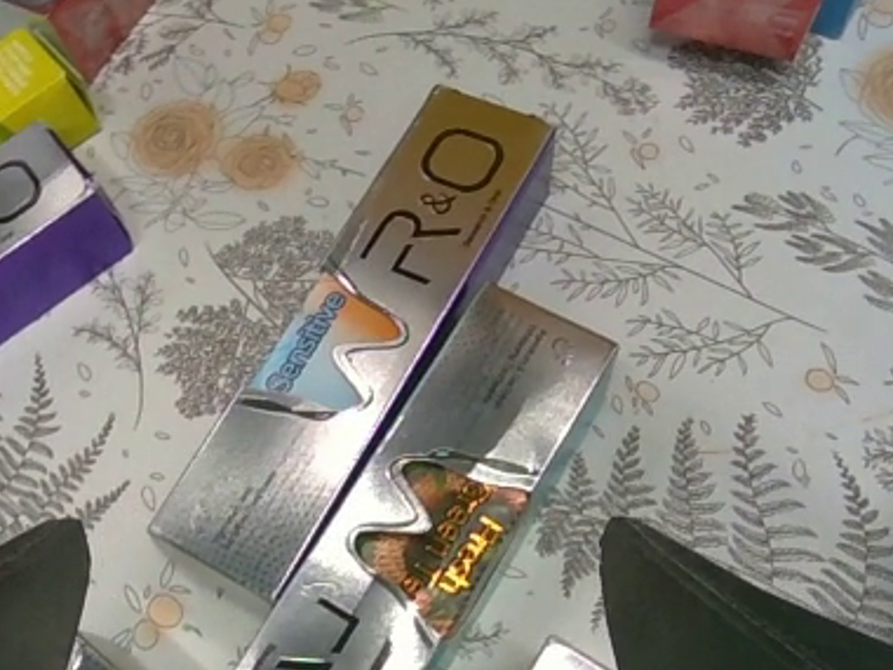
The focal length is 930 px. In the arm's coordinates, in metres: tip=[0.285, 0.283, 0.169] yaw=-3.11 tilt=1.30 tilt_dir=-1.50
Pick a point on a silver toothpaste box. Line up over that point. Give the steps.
Silver toothpaste box: pixel (403, 565)
Spot straight below the gripper: (412, 662)
Error right in the picture ~ -0.002 m
Error up in the picture ~ 0.027 m
Picture right, in the arm's axes = (cos(yaw), sin(yaw)) = (cos(-3.11), sin(-3.11)) = (-1.000, -0.032)
Picture up, in the arm's axes = (-sin(yaw), cos(yaw)) = (0.032, -1.000)
Move = error right * picture right + error up * picture up = -0.002 * (-1.000, -0.032) + 0.027 * (0.032, -1.000) = (0.003, -0.027) m
Target = tip + move = (0.285, 0.283) + (0.003, -0.027) = (0.288, 0.256) m
Distance to move = sqrt(0.003**2 + (-0.027)**2) = 0.027 m
Lined up before the move (within 0.02 m)? 0.027 >= 0.02, so no
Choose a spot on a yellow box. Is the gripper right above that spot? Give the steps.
Yellow box: pixel (15, 83)
Spot straight below the gripper: (412, 662)
Error right in the picture ~ -0.154 m
Error up in the picture ~ 0.232 m
Picture right, in the arm's axes = (cos(yaw), sin(yaw)) = (cos(-3.11), sin(-3.11)) = (-1.000, -0.032)
Picture up, in the arm's axes = (-sin(yaw), cos(yaw)) = (0.032, -1.000)
Move = error right * picture right + error up * picture up = -0.154 * (-1.000, -0.032) + 0.232 * (0.032, -1.000) = (0.161, -0.227) m
Target = tip + move = (0.285, 0.283) + (0.161, -0.227) = (0.446, 0.056) m
Distance to move = sqrt(0.161**2 + (-0.227)**2) = 0.278 m
Lined up (within 0.02 m)? 0.278 >= 0.02, so no
